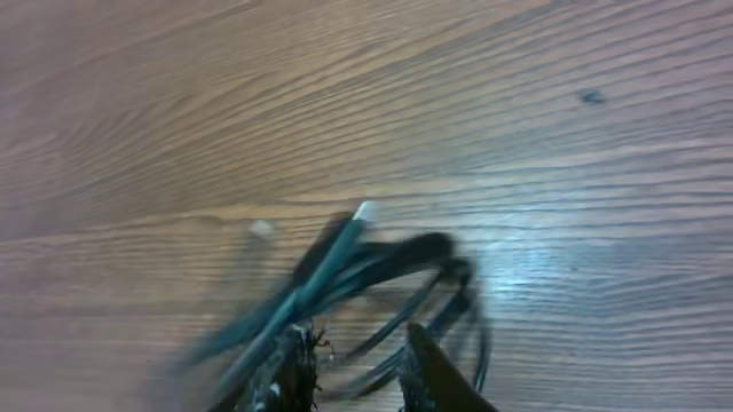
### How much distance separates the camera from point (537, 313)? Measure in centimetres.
About 20.0 centimetres

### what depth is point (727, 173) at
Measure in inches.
About 7.4 inches

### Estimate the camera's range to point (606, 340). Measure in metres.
About 0.186 metres

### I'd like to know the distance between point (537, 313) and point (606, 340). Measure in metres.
About 0.033 metres

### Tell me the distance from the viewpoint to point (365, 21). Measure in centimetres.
About 30.2 centimetres

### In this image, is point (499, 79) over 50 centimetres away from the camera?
No

